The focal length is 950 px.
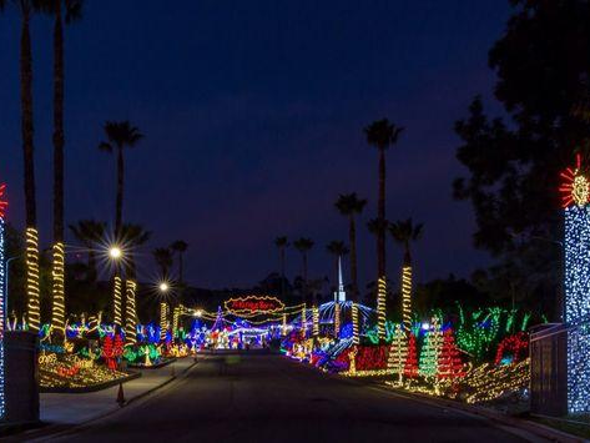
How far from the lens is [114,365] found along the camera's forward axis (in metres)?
46.8

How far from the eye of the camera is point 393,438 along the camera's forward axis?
1884cm

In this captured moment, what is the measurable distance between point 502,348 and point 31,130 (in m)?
20.4

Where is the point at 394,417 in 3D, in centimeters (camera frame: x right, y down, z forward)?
(259, 509, 2478)

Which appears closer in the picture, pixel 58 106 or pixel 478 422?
pixel 478 422

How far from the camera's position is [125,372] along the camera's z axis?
48.7 m

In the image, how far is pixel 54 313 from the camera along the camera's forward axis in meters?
38.8

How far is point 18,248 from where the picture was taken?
67945mm

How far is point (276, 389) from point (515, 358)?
966cm

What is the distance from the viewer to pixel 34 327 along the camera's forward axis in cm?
3426

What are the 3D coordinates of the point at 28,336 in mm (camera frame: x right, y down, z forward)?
(-6237, 2681, 22158)

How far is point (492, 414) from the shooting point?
2591 cm

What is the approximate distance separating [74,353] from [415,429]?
2612cm

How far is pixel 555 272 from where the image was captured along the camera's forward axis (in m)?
43.8

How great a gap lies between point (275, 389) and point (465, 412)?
12.3m

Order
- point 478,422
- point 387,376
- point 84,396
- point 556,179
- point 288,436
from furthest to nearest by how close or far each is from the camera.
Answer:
point 387,376 → point 556,179 → point 84,396 → point 478,422 → point 288,436

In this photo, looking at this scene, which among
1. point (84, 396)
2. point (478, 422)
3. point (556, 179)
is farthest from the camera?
point (556, 179)

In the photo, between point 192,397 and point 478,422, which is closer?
point 478,422

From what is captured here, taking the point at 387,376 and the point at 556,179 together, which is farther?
the point at 387,376

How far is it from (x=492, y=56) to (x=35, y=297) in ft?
73.3

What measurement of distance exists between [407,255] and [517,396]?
2951cm

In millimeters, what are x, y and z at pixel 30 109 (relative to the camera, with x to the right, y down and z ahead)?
(-9778, -4151, 35068)

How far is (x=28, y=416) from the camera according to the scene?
2157 cm
